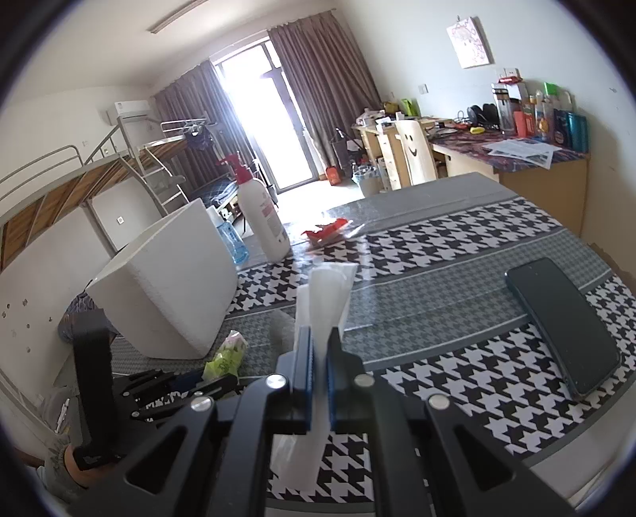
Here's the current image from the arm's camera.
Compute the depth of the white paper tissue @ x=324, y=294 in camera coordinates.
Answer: 0.11 metres.
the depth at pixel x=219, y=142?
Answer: 3.09 metres.
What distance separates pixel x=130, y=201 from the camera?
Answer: 2.35 metres.
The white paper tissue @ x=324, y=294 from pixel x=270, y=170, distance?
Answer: 4.03 metres.
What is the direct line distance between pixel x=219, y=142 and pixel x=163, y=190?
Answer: 1.75 metres.
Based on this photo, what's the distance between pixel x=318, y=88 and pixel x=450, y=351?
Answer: 3.83 metres.
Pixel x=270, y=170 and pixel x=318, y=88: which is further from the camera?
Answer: Pixel x=270, y=170.
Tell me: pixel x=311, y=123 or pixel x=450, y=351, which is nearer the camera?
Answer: Pixel x=450, y=351.
